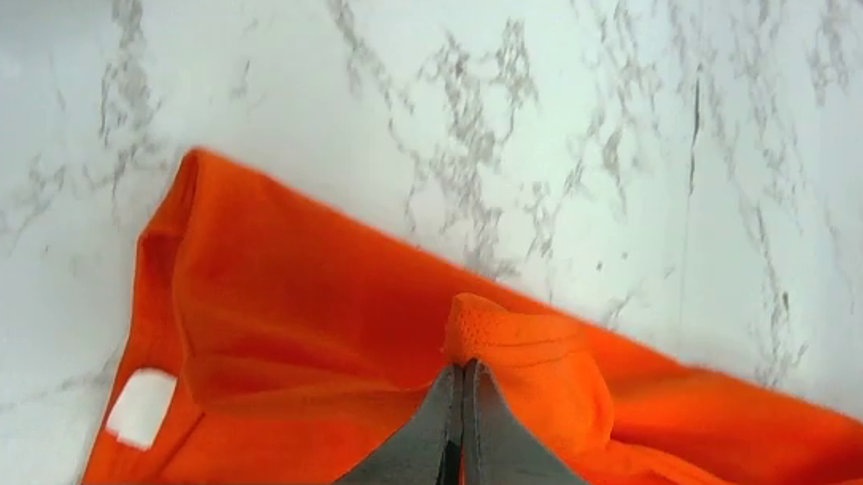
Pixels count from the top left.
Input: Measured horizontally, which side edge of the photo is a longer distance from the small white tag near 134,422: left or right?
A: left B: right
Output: B
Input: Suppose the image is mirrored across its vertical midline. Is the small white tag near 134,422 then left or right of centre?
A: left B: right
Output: B
